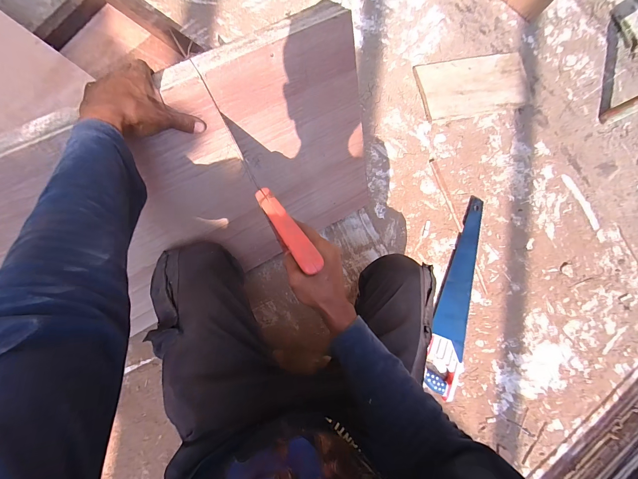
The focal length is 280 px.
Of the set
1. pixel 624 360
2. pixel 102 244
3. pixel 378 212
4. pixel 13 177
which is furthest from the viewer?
pixel 624 360

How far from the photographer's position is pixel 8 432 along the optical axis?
0.138m

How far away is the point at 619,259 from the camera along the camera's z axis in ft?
2.980

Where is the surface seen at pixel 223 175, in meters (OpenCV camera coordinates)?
(-0.162, -0.109, 0.483)

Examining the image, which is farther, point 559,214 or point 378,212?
point 559,214

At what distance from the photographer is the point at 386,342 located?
0.522 m

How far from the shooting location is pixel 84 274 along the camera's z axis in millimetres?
224

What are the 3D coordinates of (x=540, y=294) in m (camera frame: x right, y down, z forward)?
(0.666, 0.165, 0.853)

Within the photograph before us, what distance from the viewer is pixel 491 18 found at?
0.886 metres

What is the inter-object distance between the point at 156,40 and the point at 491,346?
1198 mm

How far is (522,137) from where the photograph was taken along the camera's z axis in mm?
879

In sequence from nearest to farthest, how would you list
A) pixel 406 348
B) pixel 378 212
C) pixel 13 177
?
pixel 13 177
pixel 406 348
pixel 378 212

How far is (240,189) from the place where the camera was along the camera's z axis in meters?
0.513

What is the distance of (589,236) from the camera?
2.938 feet

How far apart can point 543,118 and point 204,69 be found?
1.017 metres

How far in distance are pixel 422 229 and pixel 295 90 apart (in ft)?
1.703

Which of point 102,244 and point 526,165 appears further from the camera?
point 526,165

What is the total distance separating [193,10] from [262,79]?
55.5 centimetres

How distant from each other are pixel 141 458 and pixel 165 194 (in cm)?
62.5

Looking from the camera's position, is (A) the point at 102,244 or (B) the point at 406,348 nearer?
(A) the point at 102,244

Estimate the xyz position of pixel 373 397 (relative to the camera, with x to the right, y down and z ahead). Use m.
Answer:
(0.068, 0.195, 0.351)

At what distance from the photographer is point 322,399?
0.448 meters

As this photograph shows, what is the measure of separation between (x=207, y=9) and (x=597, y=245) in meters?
1.335
